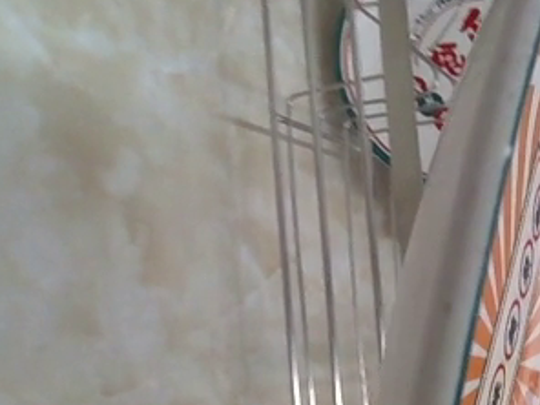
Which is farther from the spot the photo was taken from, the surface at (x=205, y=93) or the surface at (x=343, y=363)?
The surface at (x=343, y=363).
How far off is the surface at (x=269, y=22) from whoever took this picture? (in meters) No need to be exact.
About 0.42 m.
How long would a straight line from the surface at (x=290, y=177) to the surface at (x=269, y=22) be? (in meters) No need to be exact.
About 0.09 m.
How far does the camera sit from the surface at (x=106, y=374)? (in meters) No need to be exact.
About 0.29 m.
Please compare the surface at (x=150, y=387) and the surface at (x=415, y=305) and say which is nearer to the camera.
The surface at (x=415, y=305).
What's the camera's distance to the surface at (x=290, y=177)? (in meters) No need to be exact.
About 0.42 m.
